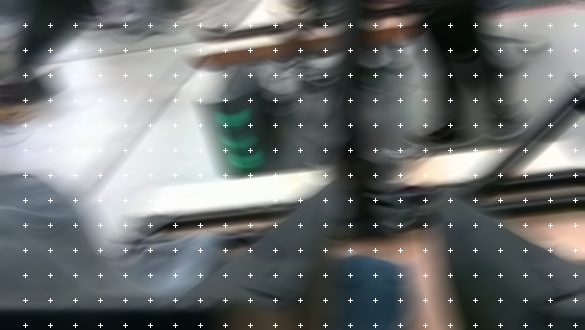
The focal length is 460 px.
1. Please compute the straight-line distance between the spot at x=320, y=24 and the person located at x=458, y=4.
52 centimeters
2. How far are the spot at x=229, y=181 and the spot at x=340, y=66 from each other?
38 centimeters
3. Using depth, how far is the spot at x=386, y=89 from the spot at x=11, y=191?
148 centimeters
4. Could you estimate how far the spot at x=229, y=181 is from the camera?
87 centimeters
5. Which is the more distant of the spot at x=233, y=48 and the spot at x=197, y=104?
the spot at x=197, y=104
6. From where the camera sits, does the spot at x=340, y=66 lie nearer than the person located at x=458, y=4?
yep
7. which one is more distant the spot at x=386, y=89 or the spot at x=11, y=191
the spot at x=386, y=89
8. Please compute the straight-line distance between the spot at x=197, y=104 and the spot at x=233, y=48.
183 centimeters
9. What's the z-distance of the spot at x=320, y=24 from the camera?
162 centimeters
